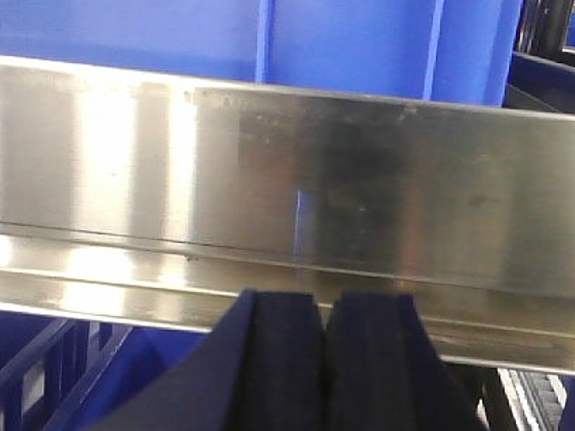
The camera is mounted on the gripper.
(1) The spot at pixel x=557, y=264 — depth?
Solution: 25.3 centimetres
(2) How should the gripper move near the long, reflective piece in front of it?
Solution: Slowly, without scraping its surface
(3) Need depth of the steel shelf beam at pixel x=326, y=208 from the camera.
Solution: 25.0 centimetres
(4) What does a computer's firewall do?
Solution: Filters network traffic
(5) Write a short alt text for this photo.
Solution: A shiny horizontal panel stretches across the view, with blue surfaces behind it and dark gripper fingers in front.
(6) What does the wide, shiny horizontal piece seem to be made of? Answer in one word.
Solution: Metal
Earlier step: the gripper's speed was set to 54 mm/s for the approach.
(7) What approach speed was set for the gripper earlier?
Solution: The approach speed was set to 54 mm/s.
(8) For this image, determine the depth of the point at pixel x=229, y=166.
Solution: 25.0 centimetres
